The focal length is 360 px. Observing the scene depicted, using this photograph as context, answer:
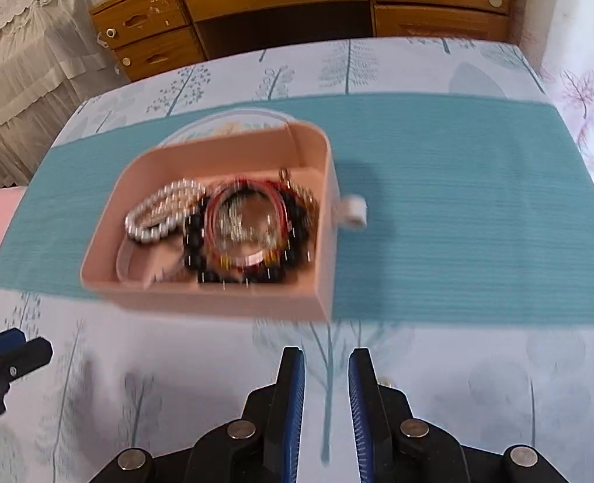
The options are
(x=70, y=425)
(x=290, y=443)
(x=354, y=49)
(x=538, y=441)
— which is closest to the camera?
(x=290, y=443)

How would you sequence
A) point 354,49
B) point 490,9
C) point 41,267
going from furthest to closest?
point 490,9, point 354,49, point 41,267

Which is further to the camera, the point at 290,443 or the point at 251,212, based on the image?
the point at 251,212

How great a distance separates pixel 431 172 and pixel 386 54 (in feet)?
0.634

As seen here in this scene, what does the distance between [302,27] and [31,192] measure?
2.443ft

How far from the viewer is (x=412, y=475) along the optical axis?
6.1 centimetres

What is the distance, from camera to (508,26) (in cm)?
63.7

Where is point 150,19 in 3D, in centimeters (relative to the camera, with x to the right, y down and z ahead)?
(-43.9, -66.2, 84.7)

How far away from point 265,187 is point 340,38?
2.567 feet

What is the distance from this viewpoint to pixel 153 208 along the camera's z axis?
295mm

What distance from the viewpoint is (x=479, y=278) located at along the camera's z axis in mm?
203

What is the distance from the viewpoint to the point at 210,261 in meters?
0.237

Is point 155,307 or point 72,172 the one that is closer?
point 155,307

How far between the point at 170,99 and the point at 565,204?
43.5 centimetres

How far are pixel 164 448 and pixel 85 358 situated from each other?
0.341 ft

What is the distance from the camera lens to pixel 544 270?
19.4cm

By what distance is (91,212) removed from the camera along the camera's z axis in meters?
0.327

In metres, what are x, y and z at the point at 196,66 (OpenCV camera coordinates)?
(-0.142, -0.244, 0.444)

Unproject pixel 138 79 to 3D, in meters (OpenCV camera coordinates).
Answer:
(-0.552, -0.567, 1.064)

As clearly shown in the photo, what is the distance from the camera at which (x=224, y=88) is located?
1.271ft

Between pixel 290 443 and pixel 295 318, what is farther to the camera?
pixel 295 318

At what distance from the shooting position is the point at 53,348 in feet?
0.821

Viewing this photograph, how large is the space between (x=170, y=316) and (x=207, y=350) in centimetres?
3.9
